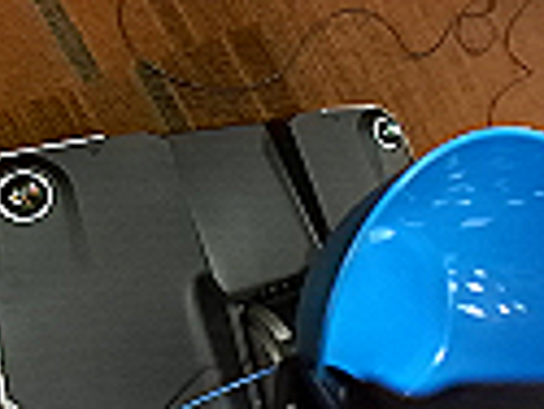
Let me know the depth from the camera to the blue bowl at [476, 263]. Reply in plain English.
Somewhere near 21.3 centimeters.

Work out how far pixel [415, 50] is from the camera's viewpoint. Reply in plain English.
The camera is 116.6 centimeters from pixel [415, 50].

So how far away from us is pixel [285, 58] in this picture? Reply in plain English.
Close to 99.1 centimeters.

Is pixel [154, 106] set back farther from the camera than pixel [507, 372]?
Yes.

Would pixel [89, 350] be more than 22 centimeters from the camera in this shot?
Yes.

